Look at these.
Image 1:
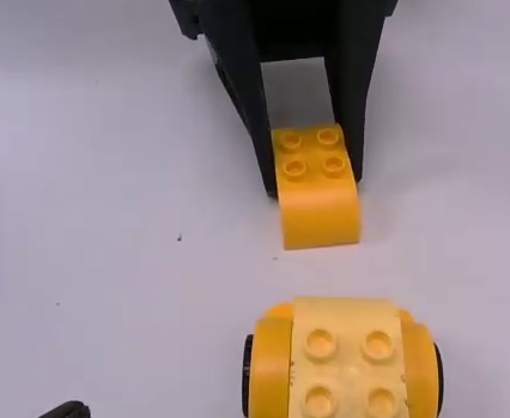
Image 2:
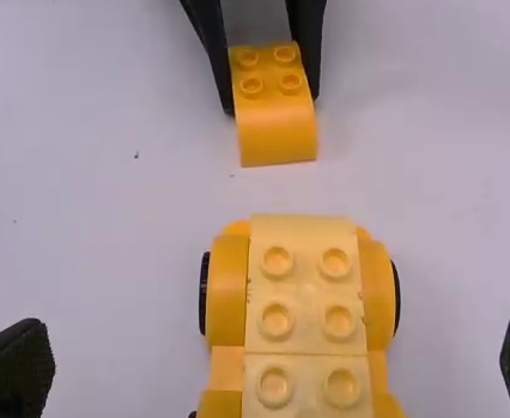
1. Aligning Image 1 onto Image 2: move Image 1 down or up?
Up
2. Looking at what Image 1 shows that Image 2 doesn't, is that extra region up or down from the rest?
Up
